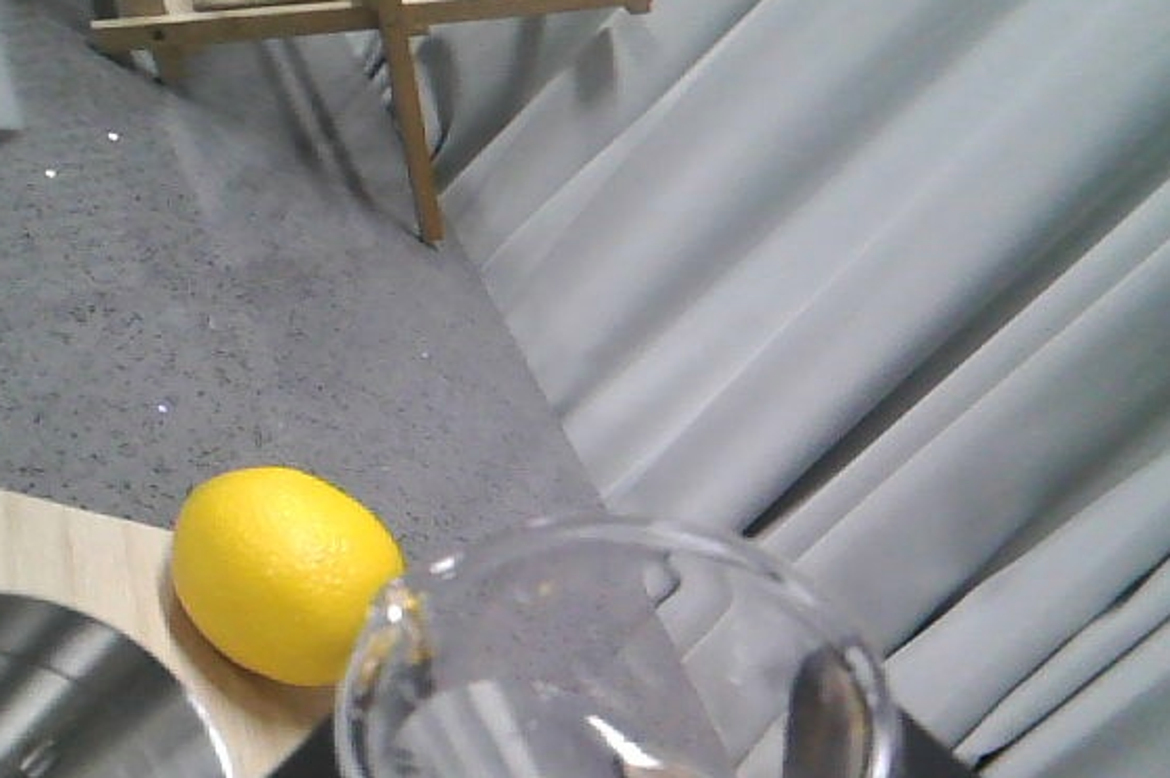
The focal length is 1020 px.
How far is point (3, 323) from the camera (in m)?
0.42
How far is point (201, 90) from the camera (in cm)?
74.3
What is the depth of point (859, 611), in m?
0.62
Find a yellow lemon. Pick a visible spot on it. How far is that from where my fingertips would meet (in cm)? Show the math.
Where the fingertips would meet: at (627, 734), depth ≈ 11.7 cm
Yellow lemon: at (281, 561), depth ≈ 32.6 cm
Ahead = object depth - fingertip depth = 32.6 - 11.7 = 20.9 cm
Right of the fingertips ≈ -10.8 cm
Down from the fingertips ≈ 0.2 cm
Total distance = sqrt(ahead^2 + right^2 + down^2) = sqrt(20.9^2 + (-10.8)^2 + 0.2^2) = 23.5 cm
